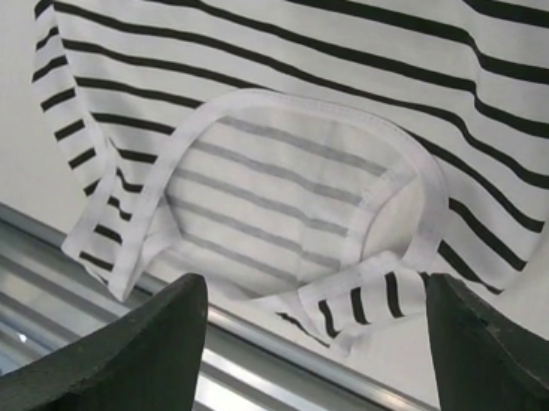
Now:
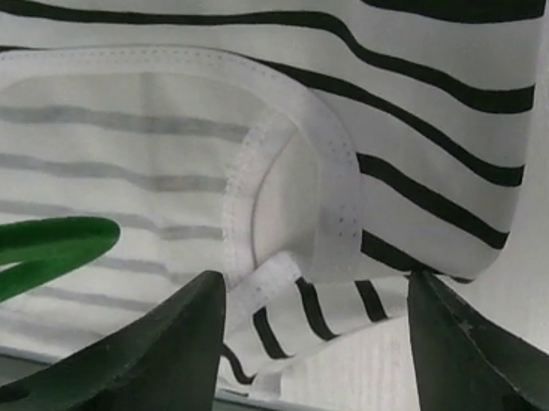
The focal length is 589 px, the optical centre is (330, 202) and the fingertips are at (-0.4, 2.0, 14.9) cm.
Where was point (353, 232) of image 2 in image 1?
[435, 242]
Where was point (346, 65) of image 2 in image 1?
[457, 144]
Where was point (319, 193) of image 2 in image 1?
[420, 215]
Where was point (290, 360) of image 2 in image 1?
[367, 328]
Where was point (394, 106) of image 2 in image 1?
[478, 174]
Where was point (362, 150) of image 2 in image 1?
[453, 196]
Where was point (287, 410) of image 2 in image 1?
[351, 368]
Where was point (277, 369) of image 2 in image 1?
[354, 334]
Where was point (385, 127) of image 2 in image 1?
[469, 186]
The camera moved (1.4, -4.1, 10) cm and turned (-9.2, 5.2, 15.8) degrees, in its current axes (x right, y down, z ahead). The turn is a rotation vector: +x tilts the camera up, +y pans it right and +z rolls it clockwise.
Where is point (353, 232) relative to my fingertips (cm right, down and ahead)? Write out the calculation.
Match in image 1: (435, 242)
Lens distortion: small
Corrected for the turn = (435, 242) rotated by (9.2, -5.2, -15.8) degrees = (375, 126)
Disparity in y = 126 - 232 = -106 px
Pixels from centre = 126 - 202 = -76 px
Depth = (focal length * move down - pixels from centre * move ahead) / disparity = (589 * (-4.1) - (-76) * 10) / (-106) = (-2414.9 - (-760)) / (-106) = -1654.9 / (-106) = 15.6 cm
Right of the camera = (x - centre x) * depth / focal length = (353 - 330) * 15.6 / 589 = 0.6 cm
Down from the camera = (y - centre y) * depth / focal length = (232 - 202) * 15.6 / 589 = 0.8 cm
From the fingertips = (right, down, depth) - fingertips = (0.6, 0.8, 15.6) - (-0.4, 2.0, 14.9) = (1.0, -1.2, 0.7) cm
Between the fingers? maybe
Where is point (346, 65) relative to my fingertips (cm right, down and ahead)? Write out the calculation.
Match in image 1: (457, 144)
Lens distortion: small
Corrected for the turn = (457, 144) rotated by (9.2, -5.2, -15.8) degrees = (372, 23)
Disparity in y = 23 - 65 = -42 px
Pixels from centre = 23 - 202 = -179 px
Depth = (focal length * move down - pixels from centre * move ahead) / disparity = (589 * (-4.1) - (-179) * 10) / (-42) = (-2414.9 - (-1790)) / (-42) = -624.9 / (-42) = 14.9 cm
Right of the camera = (x - centre x) * depth / focal length = (346 - 330) * 14.9 / 589 = 0.4 cm
Down from the camera = (y - centre y) * depth / focal length = (65 - 202) * 14.9 / 589 = -3.5 cm
From the fingertips = (right, down, depth) - fingertips = (0.4, -3.5, 14.9) - (-0.4, 2.0, 14.9) = (0.8, -5.5, 0.0) cm
Between the fingers? no
